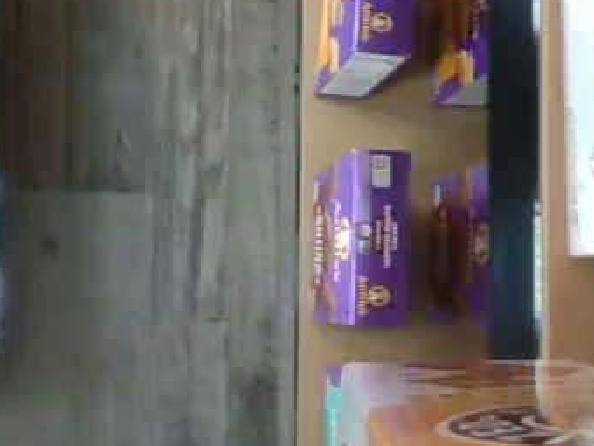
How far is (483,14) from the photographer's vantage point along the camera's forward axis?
2.896 ft

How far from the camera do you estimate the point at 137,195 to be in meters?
1.062

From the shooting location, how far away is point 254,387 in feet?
3.490

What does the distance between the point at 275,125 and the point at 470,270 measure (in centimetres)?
29.9

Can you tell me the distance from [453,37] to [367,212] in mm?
243

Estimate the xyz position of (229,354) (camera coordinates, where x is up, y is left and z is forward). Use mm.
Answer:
(-130, 66, 1063)

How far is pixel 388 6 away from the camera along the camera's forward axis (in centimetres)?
83.0

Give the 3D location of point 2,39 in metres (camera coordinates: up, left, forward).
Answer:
(0.176, 0.281, 1.056)

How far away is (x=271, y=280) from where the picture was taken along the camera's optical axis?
1.074 meters

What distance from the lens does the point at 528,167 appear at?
38.6 cm

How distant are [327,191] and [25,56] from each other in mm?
342

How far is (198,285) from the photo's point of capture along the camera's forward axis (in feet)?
3.489

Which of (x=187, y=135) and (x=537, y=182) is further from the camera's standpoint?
(x=187, y=135)

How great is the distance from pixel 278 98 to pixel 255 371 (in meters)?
0.278

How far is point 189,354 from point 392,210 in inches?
13.04

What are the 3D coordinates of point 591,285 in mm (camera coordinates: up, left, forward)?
(-22, -104, 364)

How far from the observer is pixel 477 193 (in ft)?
2.879

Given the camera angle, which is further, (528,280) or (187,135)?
(187,135)

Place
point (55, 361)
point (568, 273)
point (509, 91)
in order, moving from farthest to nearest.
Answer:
point (55, 361) > point (509, 91) > point (568, 273)

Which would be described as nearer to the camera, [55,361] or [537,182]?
[537,182]

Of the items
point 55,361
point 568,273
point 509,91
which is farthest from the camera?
point 55,361

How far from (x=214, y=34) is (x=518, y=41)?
716mm

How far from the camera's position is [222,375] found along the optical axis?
1061 millimetres
